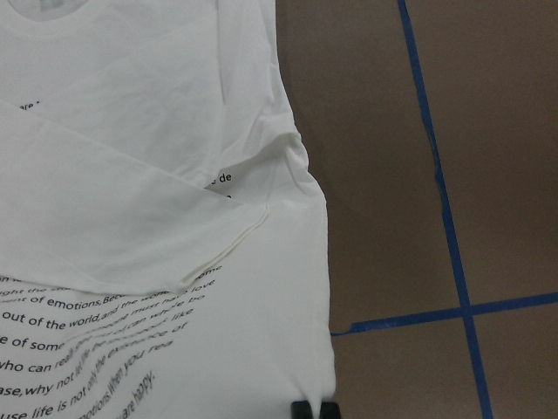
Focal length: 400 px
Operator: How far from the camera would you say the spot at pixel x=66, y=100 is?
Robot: Looks like 45.6 centimetres.
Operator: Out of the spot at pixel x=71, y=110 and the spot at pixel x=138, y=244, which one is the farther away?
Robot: The spot at pixel x=71, y=110 lies farther out.
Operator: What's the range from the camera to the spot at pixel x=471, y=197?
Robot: 42.3 centimetres or so.
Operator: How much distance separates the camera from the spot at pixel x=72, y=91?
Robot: Estimated at 45.8 centimetres.
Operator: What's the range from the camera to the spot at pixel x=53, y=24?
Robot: Roughly 48.3 centimetres from the viewpoint.
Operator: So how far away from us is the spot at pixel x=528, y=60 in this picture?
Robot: Estimated at 44.3 centimetres.
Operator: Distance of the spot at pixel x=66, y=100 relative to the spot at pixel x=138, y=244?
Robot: I get 20.0 centimetres.
